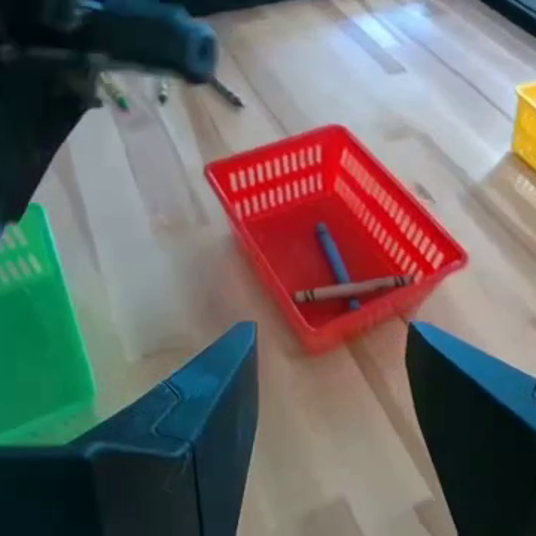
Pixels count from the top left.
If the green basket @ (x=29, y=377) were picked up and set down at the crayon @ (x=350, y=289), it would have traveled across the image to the right.
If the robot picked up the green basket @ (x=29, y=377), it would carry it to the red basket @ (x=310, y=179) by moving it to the right in the frame.
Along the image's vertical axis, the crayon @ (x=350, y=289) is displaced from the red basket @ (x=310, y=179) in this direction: down.
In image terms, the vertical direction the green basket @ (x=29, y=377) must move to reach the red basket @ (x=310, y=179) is up.
